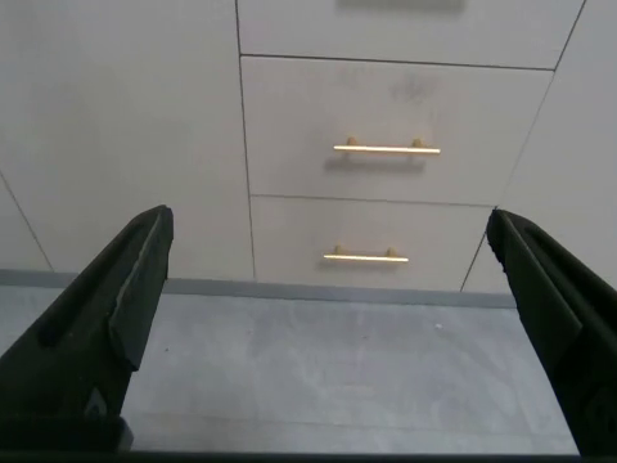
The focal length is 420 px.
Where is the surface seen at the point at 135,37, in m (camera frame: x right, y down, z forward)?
(-0.227, -0.254, 0.545)

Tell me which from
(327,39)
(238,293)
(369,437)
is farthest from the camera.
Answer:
(238,293)

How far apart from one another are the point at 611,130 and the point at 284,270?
0.59m

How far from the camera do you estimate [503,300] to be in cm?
91.3

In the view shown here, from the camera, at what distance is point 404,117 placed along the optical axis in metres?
0.62

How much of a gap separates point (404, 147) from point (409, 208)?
0.427ft

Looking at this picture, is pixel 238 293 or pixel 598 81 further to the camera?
pixel 238 293

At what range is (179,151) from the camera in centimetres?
66.7

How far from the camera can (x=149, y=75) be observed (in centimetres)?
57.9

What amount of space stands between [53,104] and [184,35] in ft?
0.78

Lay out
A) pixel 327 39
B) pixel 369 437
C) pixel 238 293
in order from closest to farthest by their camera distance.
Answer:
pixel 327 39 < pixel 369 437 < pixel 238 293

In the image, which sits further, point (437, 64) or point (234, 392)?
point (234, 392)

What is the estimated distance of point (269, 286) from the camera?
88.2cm

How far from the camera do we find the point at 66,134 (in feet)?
2.13

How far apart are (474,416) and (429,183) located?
0.41 m

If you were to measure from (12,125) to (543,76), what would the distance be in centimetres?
78.3

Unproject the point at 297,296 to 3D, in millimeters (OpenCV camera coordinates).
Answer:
(-25, 139, 901)

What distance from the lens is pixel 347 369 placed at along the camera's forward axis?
0.79m

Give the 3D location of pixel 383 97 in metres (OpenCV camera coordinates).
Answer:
(0.106, -0.190, 0.597)

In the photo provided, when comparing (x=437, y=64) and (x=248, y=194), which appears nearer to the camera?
(x=437, y=64)

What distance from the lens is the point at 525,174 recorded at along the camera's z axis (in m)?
0.69

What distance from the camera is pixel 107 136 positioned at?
2.136ft

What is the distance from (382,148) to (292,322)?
16.01 inches
